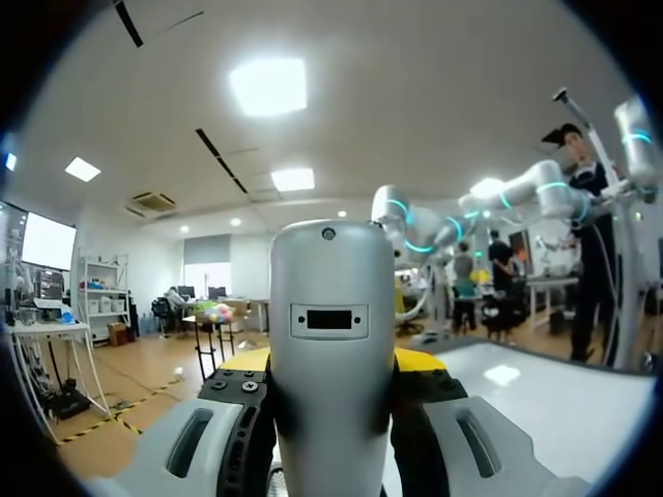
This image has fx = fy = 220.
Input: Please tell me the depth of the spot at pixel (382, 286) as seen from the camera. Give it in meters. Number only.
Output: 0.079
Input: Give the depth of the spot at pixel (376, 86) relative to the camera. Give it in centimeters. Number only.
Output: 155.3
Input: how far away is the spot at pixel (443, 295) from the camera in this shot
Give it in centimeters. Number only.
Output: 206.5
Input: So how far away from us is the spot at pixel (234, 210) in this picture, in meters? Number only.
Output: 3.875
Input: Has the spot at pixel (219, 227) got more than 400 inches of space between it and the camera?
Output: no
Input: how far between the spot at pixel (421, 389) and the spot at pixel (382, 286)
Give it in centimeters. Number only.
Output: 4.2
